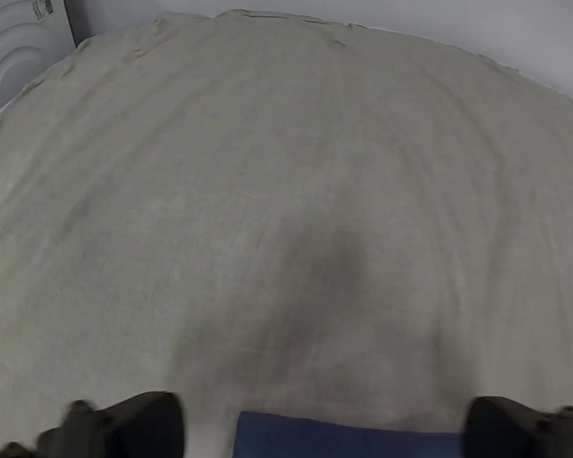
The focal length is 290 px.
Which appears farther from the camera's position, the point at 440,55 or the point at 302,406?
the point at 440,55

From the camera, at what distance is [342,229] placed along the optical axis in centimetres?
17.5

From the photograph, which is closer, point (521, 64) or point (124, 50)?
point (124, 50)

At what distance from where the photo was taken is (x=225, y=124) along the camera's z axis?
0.253m

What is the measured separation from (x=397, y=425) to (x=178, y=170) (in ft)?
0.725

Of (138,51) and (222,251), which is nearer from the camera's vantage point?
(222,251)

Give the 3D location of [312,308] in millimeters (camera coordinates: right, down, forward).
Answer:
(13, 41, 145)

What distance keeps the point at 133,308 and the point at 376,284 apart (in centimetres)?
13.9

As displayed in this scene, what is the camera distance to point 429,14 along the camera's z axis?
0.559 metres

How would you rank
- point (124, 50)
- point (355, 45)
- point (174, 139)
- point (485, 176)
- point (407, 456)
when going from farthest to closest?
point (124, 50)
point (355, 45)
point (174, 139)
point (485, 176)
point (407, 456)

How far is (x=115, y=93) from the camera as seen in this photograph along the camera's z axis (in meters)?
0.330

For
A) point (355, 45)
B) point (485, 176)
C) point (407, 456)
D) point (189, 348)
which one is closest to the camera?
point (407, 456)

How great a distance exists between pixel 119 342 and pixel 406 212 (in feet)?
0.634

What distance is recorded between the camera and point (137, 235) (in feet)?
0.591

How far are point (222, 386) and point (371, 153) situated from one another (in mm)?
193

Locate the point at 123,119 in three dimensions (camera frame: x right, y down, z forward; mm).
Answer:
(-181, -122, 277)

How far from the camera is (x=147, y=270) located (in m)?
0.164

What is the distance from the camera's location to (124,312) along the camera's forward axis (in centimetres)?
14.8

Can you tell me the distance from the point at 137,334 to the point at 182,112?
0.727ft

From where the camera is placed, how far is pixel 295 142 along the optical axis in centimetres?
23.1

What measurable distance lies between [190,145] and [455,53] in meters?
0.605

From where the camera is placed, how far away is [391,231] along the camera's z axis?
0.172 meters

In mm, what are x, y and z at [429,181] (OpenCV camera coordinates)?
(107, -38, 199)
